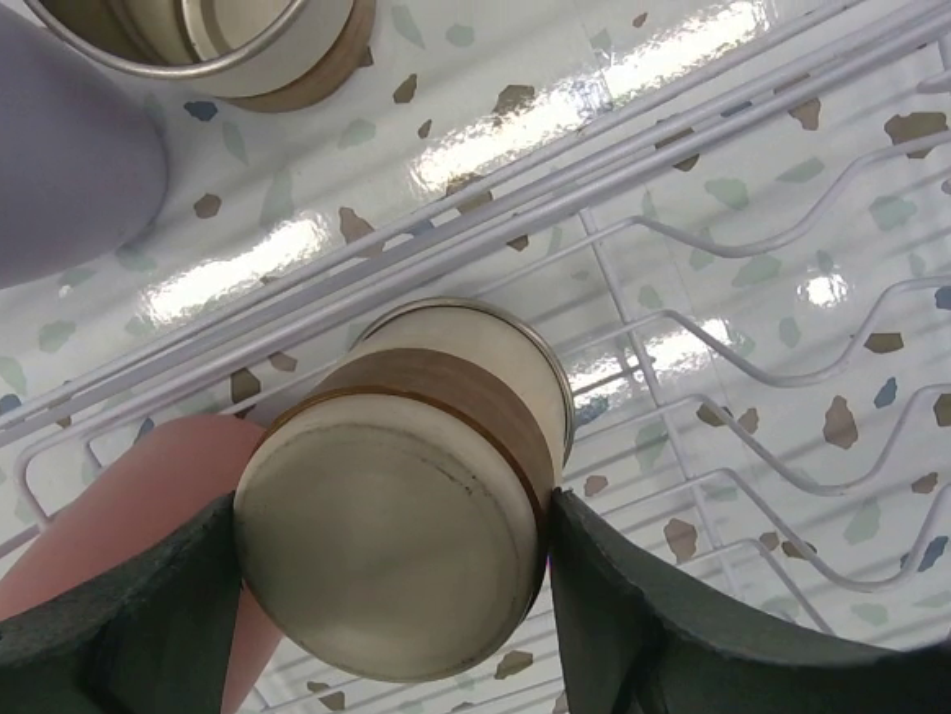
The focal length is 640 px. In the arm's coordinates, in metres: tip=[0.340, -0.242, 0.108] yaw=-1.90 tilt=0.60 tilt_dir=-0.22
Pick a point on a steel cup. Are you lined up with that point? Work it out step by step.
Steel cup: at (396, 507)
Spot straight below the gripper: (403, 502)
Offset right in the picture ≈ 0.002 m
Offset up in the picture ≈ 0.010 m
Picture right, in the arm's axes = (cos(yaw), sin(yaw)) = (cos(-1.90), sin(-1.90)) = (-0.323, -0.946)
Picture up, in the arm's axes = (-sin(yaw), cos(yaw)) = (0.946, -0.323)
Move = offset right · picture right + offset up · picture up = 0.002 · (-0.323, -0.946) + 0.010 · (0.946, -0.323) = (0.009, -0.005) m
Goal = tip + move = (0.340, -0.242) + (0.009, -0.005) = (0.349, -0.247) m
Distance to move = √(0.009² + (-0.005)²) = 0.010 m
Lined up (within 0.02 m)? 0.010 < 0.02, so yes
